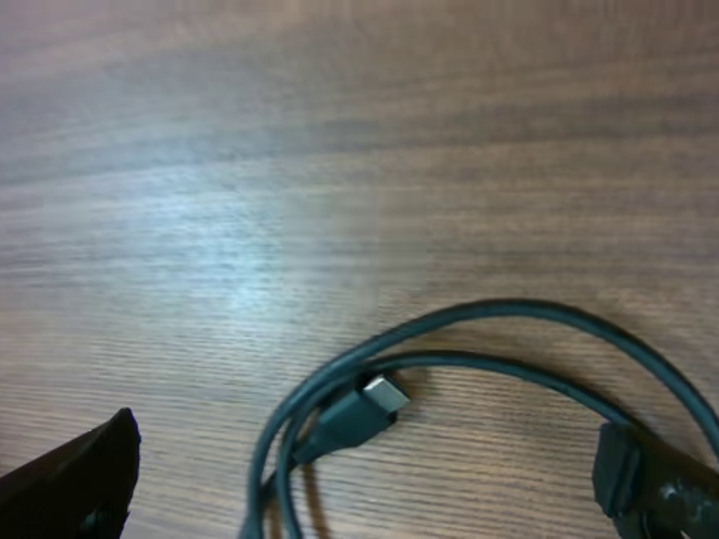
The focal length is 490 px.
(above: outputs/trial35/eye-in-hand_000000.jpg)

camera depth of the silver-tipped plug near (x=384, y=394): 16.8 cm.
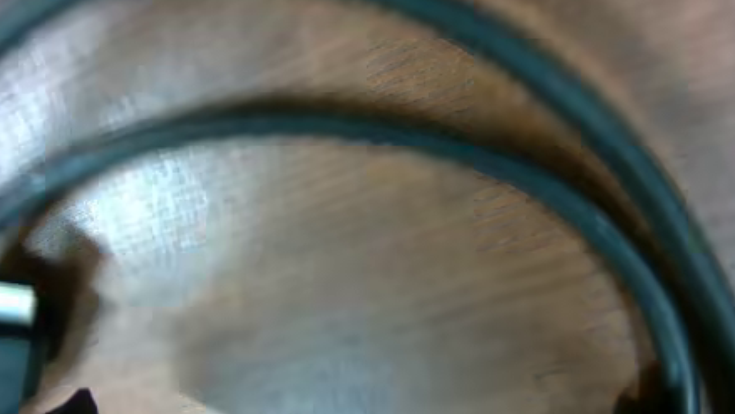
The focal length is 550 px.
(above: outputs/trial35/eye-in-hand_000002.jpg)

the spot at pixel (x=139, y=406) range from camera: 11.2 cm.
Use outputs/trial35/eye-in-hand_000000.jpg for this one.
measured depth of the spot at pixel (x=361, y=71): 18.7 cm.
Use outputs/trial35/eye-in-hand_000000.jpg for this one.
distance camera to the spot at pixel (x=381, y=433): 18.1 cm.
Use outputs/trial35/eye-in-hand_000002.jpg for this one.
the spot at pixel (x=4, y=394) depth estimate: 10.2 cm.
